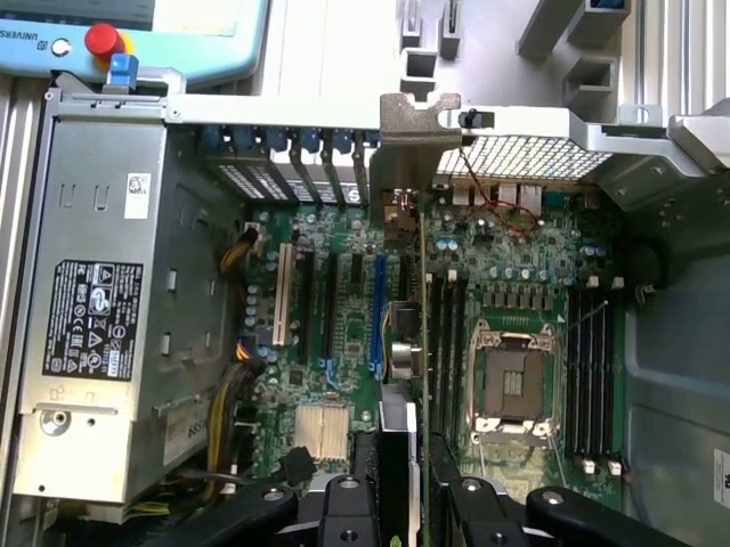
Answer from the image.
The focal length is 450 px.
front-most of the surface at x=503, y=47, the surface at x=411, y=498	the surface at x=411, y=498
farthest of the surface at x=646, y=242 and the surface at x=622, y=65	the surface at x=622, y=65
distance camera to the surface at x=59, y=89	25.5 cm
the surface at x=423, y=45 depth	41.9 cm
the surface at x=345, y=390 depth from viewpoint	38.0 cm
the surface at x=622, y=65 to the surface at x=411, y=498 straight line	46.1 cm
